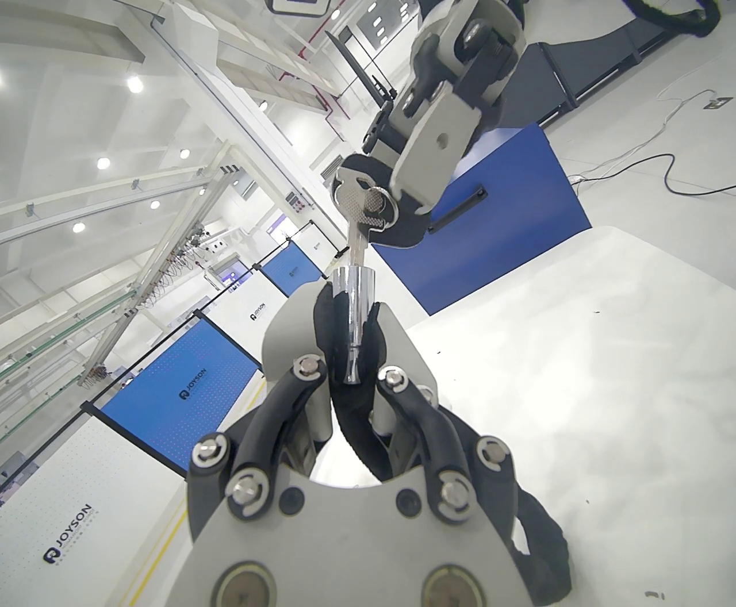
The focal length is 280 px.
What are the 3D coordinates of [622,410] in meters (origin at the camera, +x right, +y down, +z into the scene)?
(0.270, 0.101, 0.257)

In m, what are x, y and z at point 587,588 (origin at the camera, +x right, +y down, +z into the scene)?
(0.180, 0.213, 0.180)

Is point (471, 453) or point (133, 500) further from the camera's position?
point (133, 500)

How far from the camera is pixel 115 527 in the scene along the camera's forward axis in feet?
6.649

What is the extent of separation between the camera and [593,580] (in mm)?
182

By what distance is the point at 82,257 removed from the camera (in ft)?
16.975

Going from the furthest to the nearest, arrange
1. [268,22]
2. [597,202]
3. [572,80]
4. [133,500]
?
[268,22] > [572,80] > [133,500] > [597,202]

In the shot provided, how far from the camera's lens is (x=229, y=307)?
3.668 meters

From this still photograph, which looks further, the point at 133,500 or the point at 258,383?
the point at 258,383

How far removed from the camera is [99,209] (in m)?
4.262

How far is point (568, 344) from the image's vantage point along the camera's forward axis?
1.162ft

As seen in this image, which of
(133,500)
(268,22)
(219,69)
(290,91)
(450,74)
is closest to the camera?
(450,74)

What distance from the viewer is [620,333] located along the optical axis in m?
0.315

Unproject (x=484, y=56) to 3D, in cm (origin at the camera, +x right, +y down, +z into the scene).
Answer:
(5.8, -11.0, 11.3)

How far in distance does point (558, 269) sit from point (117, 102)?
6.333 meters

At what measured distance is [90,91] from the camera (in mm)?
3593

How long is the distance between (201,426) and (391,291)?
2351mm

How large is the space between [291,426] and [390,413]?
31 millimetres

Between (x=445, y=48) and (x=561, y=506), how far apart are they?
35.6cm

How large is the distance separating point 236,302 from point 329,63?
658.0 cm

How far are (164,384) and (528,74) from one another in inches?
202.94

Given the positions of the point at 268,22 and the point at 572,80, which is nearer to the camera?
the point at 572,80

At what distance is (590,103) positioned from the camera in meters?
2.682
